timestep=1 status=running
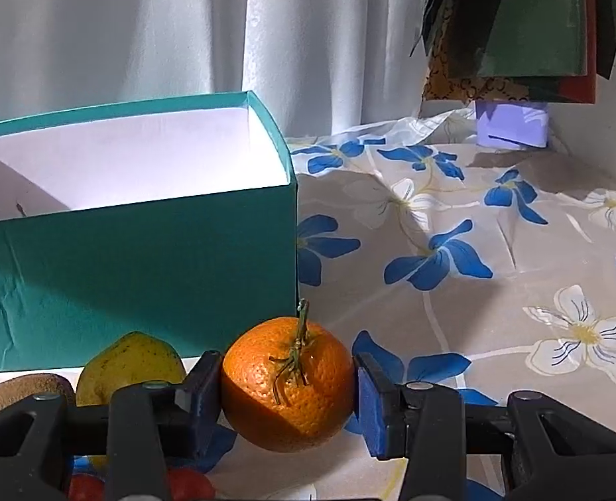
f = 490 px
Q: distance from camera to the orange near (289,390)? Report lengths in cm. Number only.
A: 11.6
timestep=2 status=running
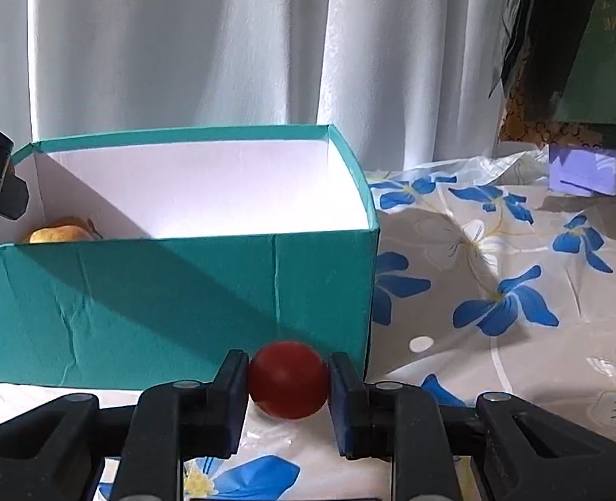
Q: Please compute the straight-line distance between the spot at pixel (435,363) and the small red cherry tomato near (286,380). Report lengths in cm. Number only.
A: 20.2
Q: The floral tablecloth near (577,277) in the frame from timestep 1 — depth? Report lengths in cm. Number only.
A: 37.1
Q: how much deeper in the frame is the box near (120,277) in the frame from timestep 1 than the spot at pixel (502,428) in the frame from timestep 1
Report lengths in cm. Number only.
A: 16.7
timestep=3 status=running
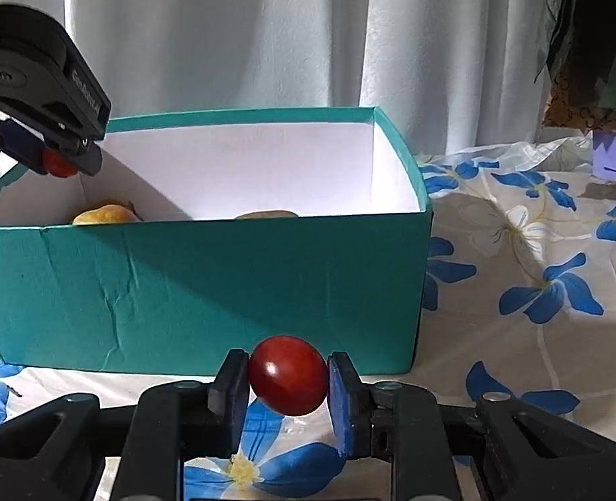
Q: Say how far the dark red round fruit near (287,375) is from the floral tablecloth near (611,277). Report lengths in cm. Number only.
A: 34.7
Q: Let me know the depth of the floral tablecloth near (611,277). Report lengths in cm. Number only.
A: 36.1
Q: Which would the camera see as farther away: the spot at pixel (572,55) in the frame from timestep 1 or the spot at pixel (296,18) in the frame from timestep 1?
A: spot at pixel (296,18) in the frame from timestep 1
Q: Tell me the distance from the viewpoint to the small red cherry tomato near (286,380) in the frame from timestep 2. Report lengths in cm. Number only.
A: 13.0
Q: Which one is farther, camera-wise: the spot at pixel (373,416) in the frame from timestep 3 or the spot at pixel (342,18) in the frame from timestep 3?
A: spot at pixel (342,18) in the frame from timestep 3
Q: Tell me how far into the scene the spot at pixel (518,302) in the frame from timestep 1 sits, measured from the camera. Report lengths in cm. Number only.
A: 34.5
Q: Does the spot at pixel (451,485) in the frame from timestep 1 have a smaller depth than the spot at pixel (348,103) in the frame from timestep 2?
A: yes
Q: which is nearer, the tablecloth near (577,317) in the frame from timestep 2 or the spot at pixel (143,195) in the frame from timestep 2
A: tablecloth near (577,317) in the frame from timestep 2
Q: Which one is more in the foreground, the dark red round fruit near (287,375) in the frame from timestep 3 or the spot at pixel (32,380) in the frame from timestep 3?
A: dark red round fruit near (287,375) in the frame from timestep 3
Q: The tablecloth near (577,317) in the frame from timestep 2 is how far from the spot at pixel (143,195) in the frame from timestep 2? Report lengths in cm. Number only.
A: 39.3
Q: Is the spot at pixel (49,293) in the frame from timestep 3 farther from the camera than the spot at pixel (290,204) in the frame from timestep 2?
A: no
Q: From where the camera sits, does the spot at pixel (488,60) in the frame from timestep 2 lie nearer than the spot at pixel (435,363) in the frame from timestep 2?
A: no
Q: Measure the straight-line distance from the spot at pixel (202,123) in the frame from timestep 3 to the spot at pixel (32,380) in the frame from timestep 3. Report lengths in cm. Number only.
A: 25.4
